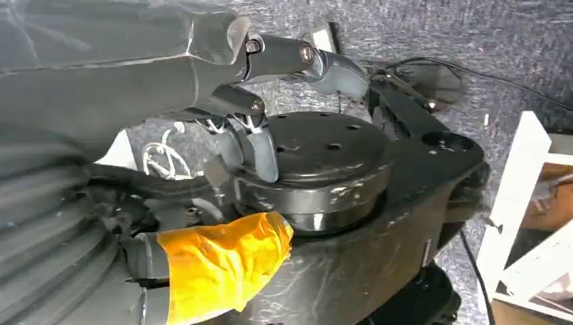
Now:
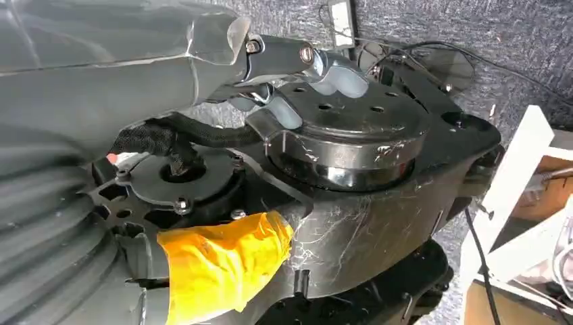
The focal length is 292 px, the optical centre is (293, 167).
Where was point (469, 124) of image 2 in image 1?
[452, 143]
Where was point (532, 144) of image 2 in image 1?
[531, 151]
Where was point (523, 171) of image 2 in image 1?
[526, 180]
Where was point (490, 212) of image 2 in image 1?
[499, 226]
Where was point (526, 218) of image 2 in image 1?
[538, 228]
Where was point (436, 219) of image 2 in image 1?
[424, 249]
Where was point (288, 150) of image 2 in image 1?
[243, 198]
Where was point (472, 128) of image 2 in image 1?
[456, 146]
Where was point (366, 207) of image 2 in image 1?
[331, 252]
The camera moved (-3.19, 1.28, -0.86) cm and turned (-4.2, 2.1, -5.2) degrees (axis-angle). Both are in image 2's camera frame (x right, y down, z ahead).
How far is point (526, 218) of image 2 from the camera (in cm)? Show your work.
Match in image 1: (538, 228)
Lens distortion: small
With the camera's turn undone = (538, 228) rotated by (4.2, -2.1, 5.2) degrees = (512, 225)
Shift in x = 512 - 526 = -14 px
Pixels from centre = 512 - 293 = 219 px
Depth = (focal length · move right - pixels from centre · move ahead) / shift = (292 · (-3.19) - 219 · (-0.86)) / (-14) = (-931.48 - (-188.34)) / (-14) = -743.14 / (-14) = 53.1 cm
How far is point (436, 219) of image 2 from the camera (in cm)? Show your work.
Match in image 1: (424, 249)
Lens distortion: small
With the camera's turn undone = (424, 249) rotated by (4.2, -2.1, 5.2) degrees = (402, 236)
Shift in x = 402 - 436 = -34 px
Pixels from centre = 402 - 293 = 109 px
Depth = (focal length · move right - pixels from centre · move ahead) / shift = (292 · (-3.19) - 109 · (-0.86)) / (-34) = (-931.48 - (-93.74)) / (-34) = -837.74 / (-34) = 24.6 cm
